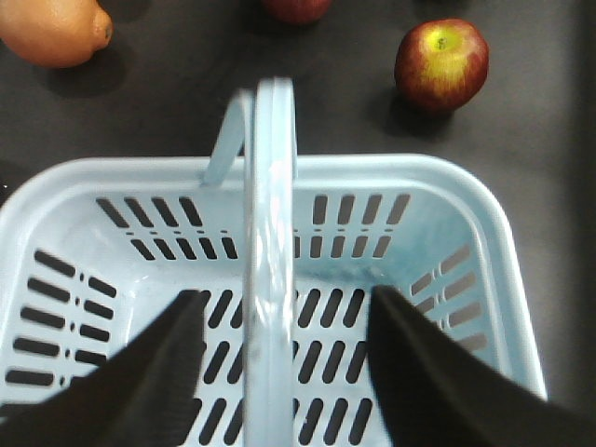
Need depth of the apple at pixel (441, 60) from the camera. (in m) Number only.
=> 0.376
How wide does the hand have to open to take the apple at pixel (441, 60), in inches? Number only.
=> 2.9
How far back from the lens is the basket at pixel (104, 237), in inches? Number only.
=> 12.1
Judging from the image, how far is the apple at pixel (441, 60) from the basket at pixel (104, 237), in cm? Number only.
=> 29.1
